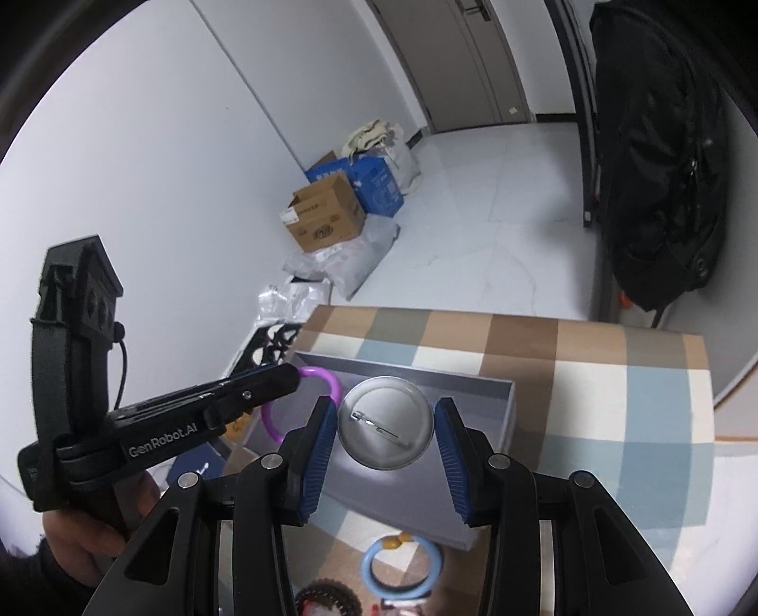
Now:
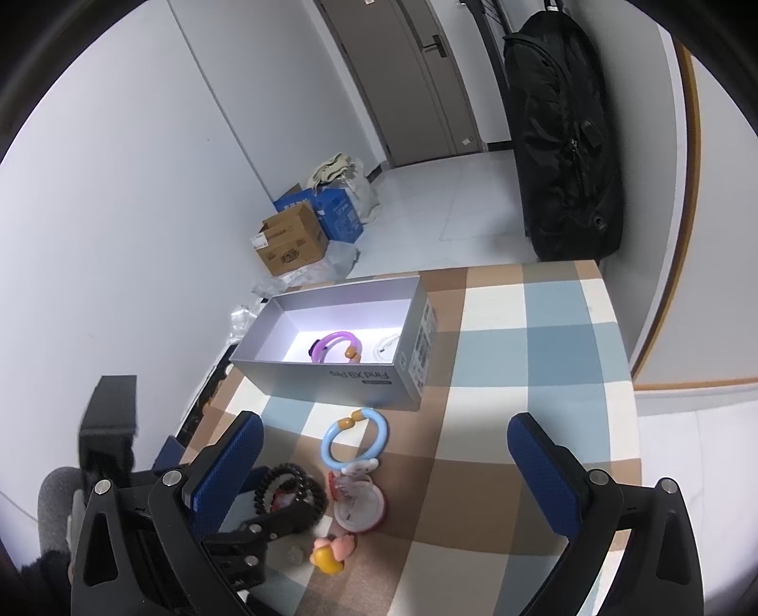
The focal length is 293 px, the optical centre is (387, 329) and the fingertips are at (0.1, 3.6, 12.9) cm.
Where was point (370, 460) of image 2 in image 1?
[420, 600]
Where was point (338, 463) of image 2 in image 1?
[380, 588]
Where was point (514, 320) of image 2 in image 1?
[612, 426]
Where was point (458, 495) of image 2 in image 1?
out of view
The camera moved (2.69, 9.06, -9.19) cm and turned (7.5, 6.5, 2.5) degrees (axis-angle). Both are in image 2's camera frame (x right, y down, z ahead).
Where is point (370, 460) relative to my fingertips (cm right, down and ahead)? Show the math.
In image 1: (420, 600)
Lens distortion: too large to triangulate
Depth by eye ≈ 19.4 cm
Right of the camera ≈ -1.2 cm
Down from the camera ≈ 9.4 cm
From the fingertips = (right, down, depth) − fingertips = (-1.2, 9.4, 19.4) − (0.1, 3.6, 12.9) = (-1.3, 5.8, 6.5) cm
Between the fingers? no
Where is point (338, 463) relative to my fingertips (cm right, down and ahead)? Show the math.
In image 1: (380, 588)
Lens distortion: too large to triangulate
Depth by eye ≈ 20.3 cm
Right of the camera ≈ -3.7 cm
Down from the camera ≈ 10.2 cm
From the fingertips = (right, down, depth) − fingertips = (-3.7, 10.2, 20.3) − (0.1, 3.6, 12.9) = (-3.8, 6.6, 7.4) cm
Between the fingers? no
